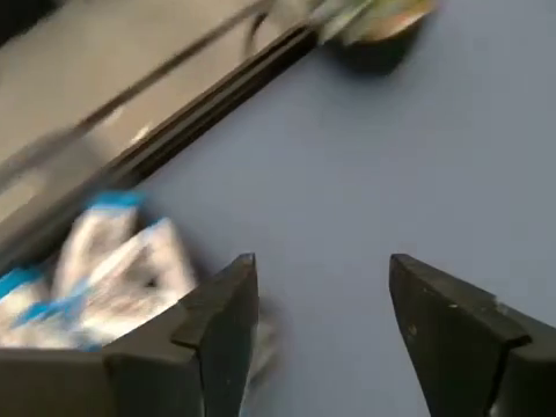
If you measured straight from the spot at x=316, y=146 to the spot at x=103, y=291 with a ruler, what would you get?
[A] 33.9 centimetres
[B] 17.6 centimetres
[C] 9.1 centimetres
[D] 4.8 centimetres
B
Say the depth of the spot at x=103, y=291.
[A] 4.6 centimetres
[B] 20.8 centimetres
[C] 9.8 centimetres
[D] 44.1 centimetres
B
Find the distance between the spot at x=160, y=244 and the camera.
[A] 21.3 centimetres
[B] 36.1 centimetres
A
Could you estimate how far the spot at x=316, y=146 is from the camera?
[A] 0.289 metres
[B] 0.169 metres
A
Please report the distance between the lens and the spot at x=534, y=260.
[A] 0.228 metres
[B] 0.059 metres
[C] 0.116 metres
A
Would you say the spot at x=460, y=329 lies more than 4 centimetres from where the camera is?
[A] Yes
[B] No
A
